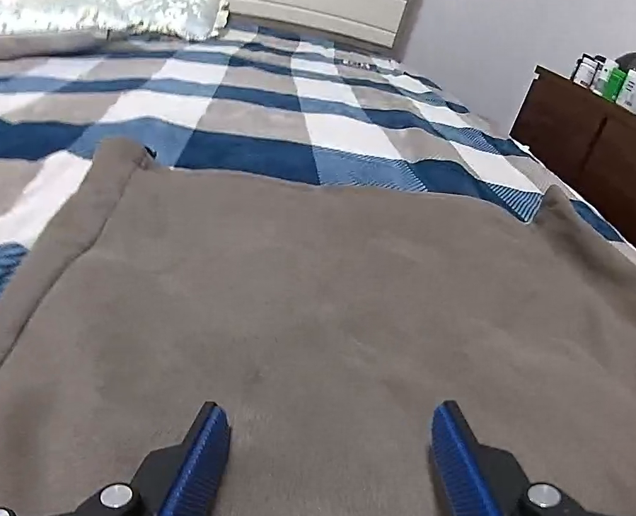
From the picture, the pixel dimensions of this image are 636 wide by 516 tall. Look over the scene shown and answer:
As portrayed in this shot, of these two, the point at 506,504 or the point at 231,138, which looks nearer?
the point at 506,504

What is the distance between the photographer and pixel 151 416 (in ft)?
0.415

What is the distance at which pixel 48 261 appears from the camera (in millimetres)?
201

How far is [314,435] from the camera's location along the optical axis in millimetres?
132

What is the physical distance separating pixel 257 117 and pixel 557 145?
39.66 inches

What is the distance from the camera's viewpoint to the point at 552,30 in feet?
5.568

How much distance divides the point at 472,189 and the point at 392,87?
693 millimetres

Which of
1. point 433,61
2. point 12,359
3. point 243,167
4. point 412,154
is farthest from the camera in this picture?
point 433,61

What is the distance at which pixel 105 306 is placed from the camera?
0.177 meters

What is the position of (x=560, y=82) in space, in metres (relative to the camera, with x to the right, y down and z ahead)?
(0.772, -0.596, 1.174)

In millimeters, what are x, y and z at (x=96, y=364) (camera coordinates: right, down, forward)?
(-83, 37, 144)

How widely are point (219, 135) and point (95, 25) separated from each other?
2.142 ft

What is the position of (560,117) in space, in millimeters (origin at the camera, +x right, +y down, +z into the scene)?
(754, -466, 1174)

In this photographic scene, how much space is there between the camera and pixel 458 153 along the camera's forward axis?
0.758 m

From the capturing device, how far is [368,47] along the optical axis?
1.688 meters

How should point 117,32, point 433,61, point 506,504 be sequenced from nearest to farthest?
1. point 506,504
2. point 117,32
3. point 433,61

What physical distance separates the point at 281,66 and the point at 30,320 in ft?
3.520

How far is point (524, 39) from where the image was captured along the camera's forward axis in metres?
1.760

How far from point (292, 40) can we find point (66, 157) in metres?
1.295

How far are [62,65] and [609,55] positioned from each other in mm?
1912

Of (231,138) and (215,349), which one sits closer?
(215,349)

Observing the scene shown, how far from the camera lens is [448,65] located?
180.2 centimetres

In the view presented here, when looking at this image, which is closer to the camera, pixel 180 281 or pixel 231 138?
pixel 180 281
